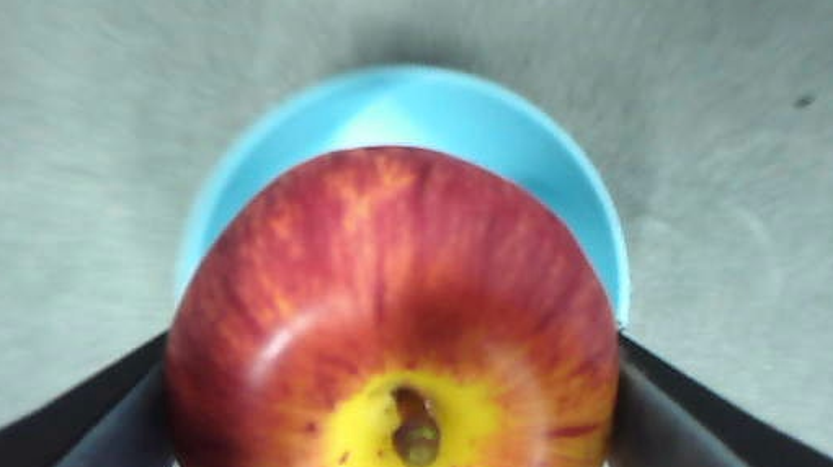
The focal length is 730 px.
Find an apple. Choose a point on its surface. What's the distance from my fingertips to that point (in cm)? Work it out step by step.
Where the fingertips would meet: at (396, 343), depth ≈ 13.4 cm
Apple: at (392, 338), depth ≈ 9.3 cm
Forward = object depth − fingertip depth = 9.3 − 13.4 = -4.1 cm
Right of the fingertips ≈ 0.0 cm
Down from the fingertips ≈ -0.8 cm
Straight-line distance = √(forward² + right² + down²) = √((-4.1)² + 0.0² + (-0.8)²) = 4.2 cm
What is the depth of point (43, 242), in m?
0.26
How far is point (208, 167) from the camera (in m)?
0.26
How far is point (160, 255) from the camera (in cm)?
25.6
